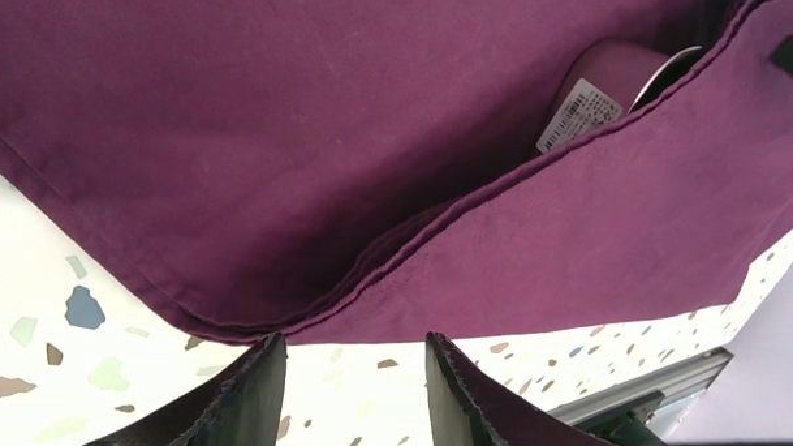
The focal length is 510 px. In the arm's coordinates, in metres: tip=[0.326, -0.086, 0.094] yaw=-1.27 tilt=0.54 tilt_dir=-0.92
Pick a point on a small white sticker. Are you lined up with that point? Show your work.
Small white sticker: at (589, 108)
Going straight down, the gripper lands at: (265, 207)
Gap right in the image ≈ 0.153 m
Gap up in the image ≈ 0.020 m
Image right, in the arm's axes = (cos(yaw), sin(yaw)) = (cos(-1.27), sin(-1.27)) = (0.296, -0.955)
Image up, in the arm's axes = (-sin(yaw), cos(yaw)) = (0.955, 0.296)
Move = gap right × image right + gap up × image up = 0.153 × (0.296, -0.955) + 0.020 × (0.955, 0.296) = (0.064, -0.140) m
New position = tip + move = (0.326, -0.086) + (0.064, -0.140) = (0.390, -0.226) m
Length of the move = √(0.064² + (-0.140)²) = 0.154 m
Lined up (within 0.02 m)? 0.154 ≥ 0.02, so no
